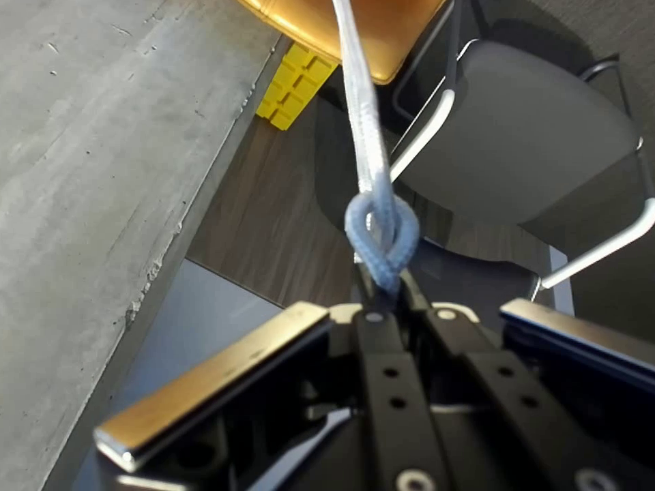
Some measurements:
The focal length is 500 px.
Query: Does the gap between the lens and pixel (239, 385) exceed 0.22 m? Answer yes or no.
Result: No.
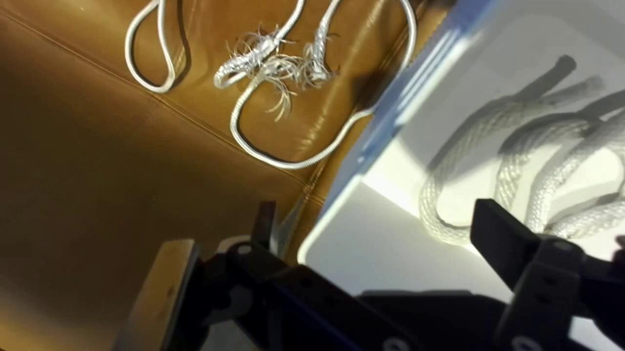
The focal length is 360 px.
Query: Does the gap between the lens and pixel (507, 254) exceed 0.2 m? Answer yes or no.
Result: No.
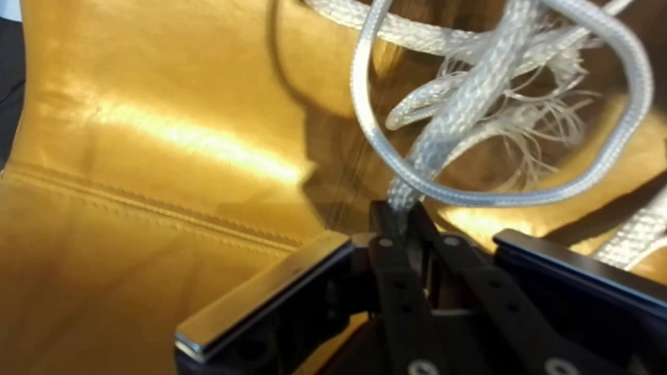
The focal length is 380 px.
Query: Does the gap between the lens and pixel (587, 246) exceed 0.4 m? Answer yes or no.
Result: No.
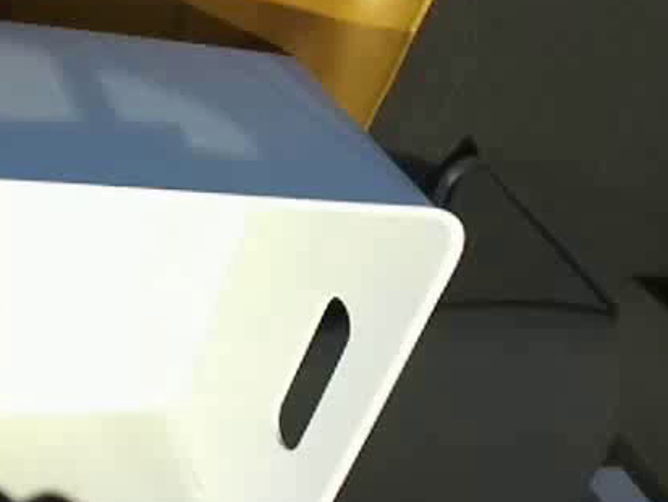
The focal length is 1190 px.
Query: Does the gap between the lens and pixel (63, 54) exceed 0.28 m? Answer yes or no.
Result: Yes.
